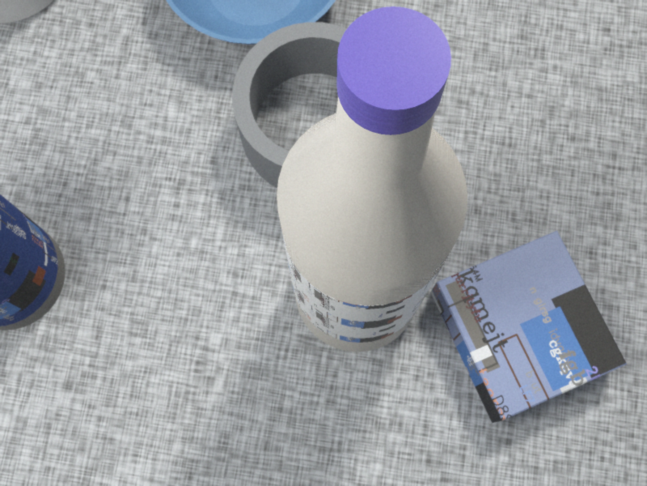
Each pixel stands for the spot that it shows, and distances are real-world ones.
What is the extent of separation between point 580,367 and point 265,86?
256 mm

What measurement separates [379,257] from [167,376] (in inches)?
9.27

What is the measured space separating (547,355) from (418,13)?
0.963ft

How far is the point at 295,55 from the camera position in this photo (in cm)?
51.9

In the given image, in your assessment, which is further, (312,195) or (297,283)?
(297,283)

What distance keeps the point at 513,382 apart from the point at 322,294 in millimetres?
159

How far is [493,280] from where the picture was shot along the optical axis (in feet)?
1.570

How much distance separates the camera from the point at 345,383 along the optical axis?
494 mm

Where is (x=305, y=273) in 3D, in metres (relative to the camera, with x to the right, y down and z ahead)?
(-0.008, 0.013, 0.346)

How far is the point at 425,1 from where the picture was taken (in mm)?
560

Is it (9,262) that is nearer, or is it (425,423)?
(9,262)

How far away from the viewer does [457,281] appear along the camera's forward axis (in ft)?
1.570

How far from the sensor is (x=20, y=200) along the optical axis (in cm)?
52.5

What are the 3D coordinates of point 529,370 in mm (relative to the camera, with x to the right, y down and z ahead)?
(116, 72, 465)

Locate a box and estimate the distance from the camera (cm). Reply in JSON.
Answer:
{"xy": [526, 326], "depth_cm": 47.1}

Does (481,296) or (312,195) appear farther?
(481,296)

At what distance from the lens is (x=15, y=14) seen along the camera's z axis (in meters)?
0.547

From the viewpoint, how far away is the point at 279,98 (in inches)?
21.36
